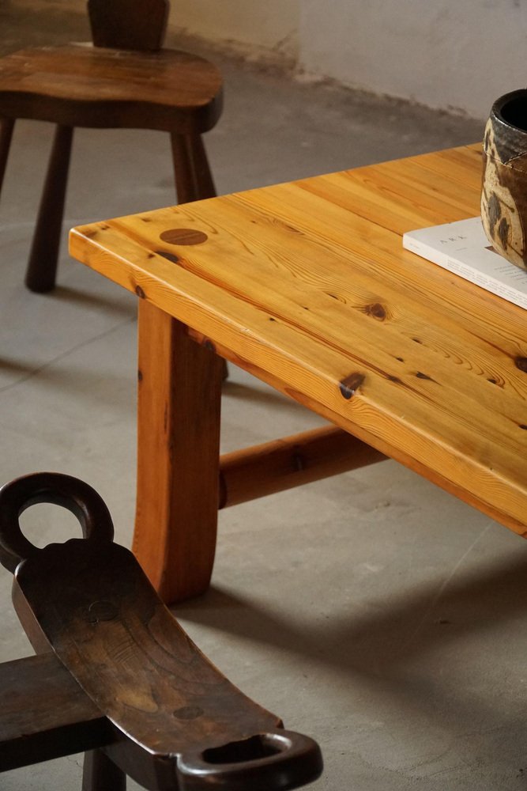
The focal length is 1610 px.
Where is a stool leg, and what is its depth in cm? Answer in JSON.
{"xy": [50, 216], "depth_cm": 282.7}
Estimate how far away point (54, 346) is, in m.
2.733
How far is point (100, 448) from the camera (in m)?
2.435
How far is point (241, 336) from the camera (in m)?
1.731
